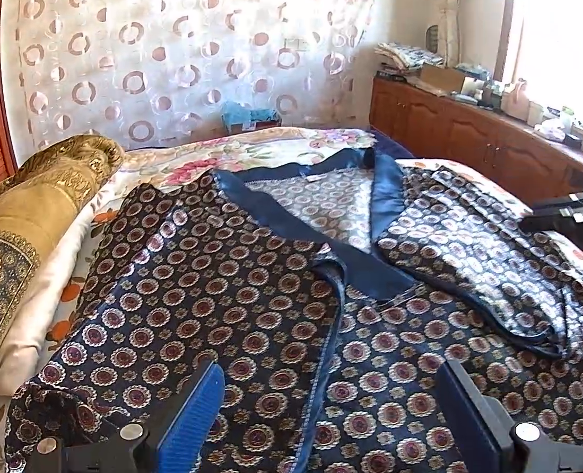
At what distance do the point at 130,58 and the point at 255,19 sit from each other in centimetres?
83.0

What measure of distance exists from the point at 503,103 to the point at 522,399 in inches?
80.31

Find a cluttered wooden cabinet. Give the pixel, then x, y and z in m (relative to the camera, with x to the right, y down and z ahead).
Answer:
[469, 133], at (0.967, -0.613, 1.583)

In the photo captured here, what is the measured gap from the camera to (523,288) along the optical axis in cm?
24.7

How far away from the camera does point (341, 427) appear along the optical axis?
16.0 centimetres

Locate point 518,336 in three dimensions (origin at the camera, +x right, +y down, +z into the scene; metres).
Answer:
(0.179, 0.074, 0.205)

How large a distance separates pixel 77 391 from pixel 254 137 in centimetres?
142.4

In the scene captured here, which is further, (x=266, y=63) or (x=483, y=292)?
(x=266, y=63)

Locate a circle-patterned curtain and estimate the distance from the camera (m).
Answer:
(188, 33), 1.748 m

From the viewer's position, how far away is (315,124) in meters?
2.358

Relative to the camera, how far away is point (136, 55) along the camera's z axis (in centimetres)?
169.1

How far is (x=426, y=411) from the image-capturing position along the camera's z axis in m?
0.167

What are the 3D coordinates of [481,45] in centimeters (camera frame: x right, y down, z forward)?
(124.4, -140.9, 172.6)

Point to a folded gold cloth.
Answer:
(8, 250)

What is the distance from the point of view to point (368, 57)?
7.191ft

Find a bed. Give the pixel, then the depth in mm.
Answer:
[321, 139], 1511 mm

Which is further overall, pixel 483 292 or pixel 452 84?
pixel 452 84

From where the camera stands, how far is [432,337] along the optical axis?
0.214m

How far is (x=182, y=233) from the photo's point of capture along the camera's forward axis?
30.1cm

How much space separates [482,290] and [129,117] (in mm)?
2227

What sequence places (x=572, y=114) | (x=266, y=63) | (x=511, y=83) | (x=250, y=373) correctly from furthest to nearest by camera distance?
1. (x=266, y=63)
2. (x=511, y=83)
3. (x=572, y=114)
4. (x=250, y=373)
